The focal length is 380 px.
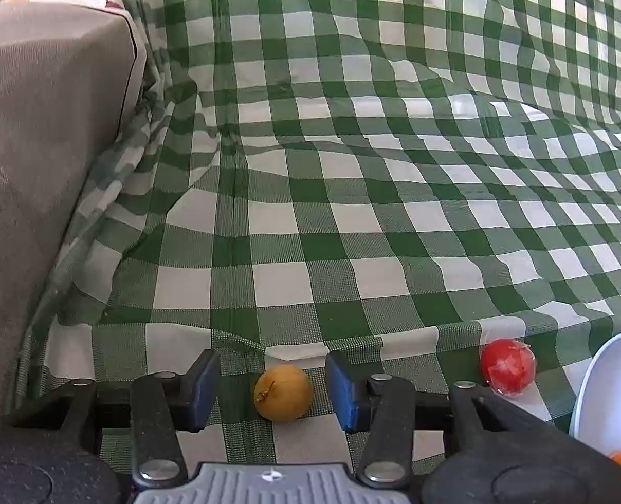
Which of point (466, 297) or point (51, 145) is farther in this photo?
point (466, 297)

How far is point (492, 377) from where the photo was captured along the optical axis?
0.18 meters

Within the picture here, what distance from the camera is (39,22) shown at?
0.573 ft

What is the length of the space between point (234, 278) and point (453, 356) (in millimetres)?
135

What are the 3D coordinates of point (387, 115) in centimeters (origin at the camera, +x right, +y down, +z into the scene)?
(8.5, -14.7, 39.0)

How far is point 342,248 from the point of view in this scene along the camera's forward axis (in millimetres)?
252

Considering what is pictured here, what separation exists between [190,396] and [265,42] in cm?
40.3

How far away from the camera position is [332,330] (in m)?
0.21

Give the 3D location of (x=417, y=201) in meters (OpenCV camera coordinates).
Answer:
(0.086, -0.041, 0.299)

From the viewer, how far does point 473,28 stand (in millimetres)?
416

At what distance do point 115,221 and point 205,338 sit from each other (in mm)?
99

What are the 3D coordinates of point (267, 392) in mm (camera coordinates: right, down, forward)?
(-18, 60, 155)

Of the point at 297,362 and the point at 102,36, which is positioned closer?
the point at 297,362

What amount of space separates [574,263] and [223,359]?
0.949ft

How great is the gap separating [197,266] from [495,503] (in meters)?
0.20

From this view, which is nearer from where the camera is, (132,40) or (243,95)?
(132,40)

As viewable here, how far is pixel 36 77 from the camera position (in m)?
0.15

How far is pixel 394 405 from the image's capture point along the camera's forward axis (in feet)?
0.27

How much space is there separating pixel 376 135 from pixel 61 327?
0.32 metres

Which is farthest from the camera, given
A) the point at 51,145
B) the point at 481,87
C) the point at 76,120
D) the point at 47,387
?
the point at 481,87

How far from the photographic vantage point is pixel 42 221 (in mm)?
160

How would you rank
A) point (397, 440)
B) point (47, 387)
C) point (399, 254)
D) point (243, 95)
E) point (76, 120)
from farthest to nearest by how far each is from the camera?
1. point (243, 95)
2. point (399, 254)
3. point (76, 120)
4. point (47, 387)
5. point (397, 440)

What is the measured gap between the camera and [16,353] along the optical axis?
5.21 inches
